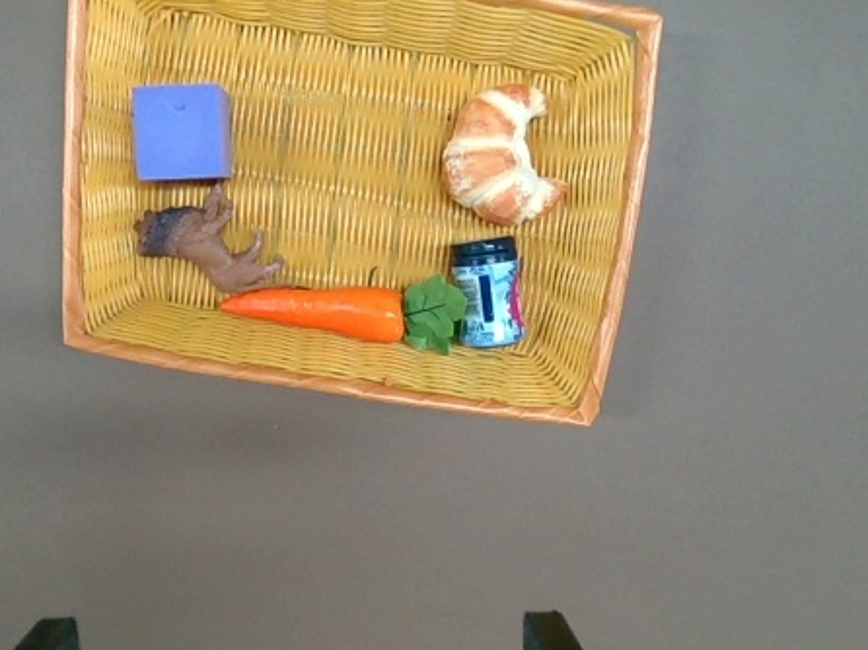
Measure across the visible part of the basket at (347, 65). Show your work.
True size ~ 38.8 cm
Edge pixels: (66, 140), (634, 219)
Size in the image = sqrt((634 - 66)**2 + (219 - 140)**2) = 573 px
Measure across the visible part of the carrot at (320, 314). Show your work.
True size ~ 12.8 cm
Edge pixels: (234, 314), (403, 314)
Size in the image = 403 - 234 = 169 px
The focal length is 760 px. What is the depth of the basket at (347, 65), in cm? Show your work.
Depth = focal length * true size / size in the image = 760 * 38.8 / 573 = 51.5 cm
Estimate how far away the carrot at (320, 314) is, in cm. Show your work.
Depth = focal length * true size / size in the image = 760 * 12.8 / 169 = 57.6 cm
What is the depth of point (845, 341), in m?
0.582
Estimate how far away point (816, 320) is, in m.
0.580
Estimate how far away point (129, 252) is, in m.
0.574
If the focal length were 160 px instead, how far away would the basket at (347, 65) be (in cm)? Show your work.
Depth = focal length * true size / size in the image = 160 * 38.8 / 573 = 10.8 cm
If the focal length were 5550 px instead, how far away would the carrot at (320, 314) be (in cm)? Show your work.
Depth = focal length * true size / size in the image = 5550 * 12.8 / 169 = 420.4 cm
